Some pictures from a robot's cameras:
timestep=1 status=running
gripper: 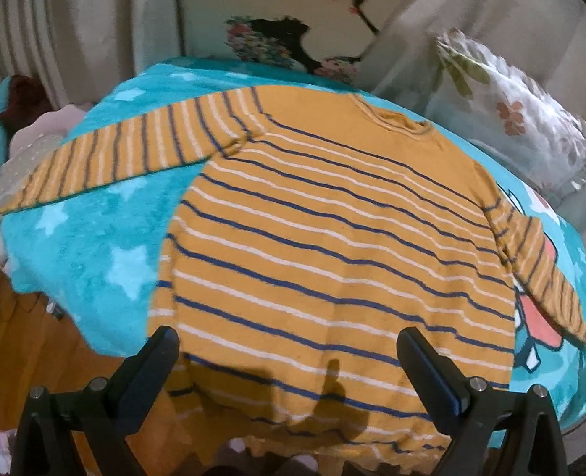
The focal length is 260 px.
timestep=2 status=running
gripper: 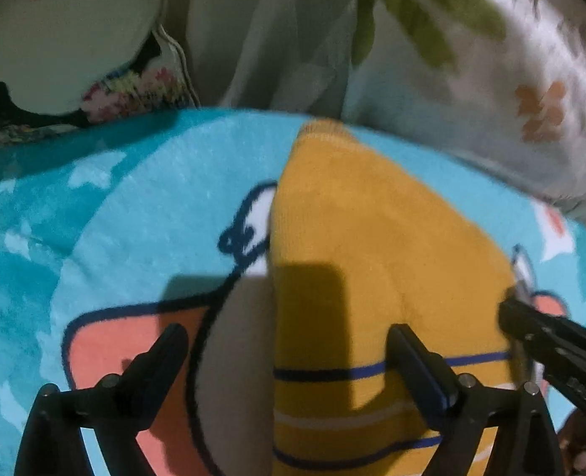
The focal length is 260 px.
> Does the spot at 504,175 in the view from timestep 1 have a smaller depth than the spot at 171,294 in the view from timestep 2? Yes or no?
no
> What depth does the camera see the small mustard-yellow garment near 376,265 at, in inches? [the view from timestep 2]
4.9 inches
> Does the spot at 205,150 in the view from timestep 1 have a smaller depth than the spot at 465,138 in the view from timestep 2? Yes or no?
no
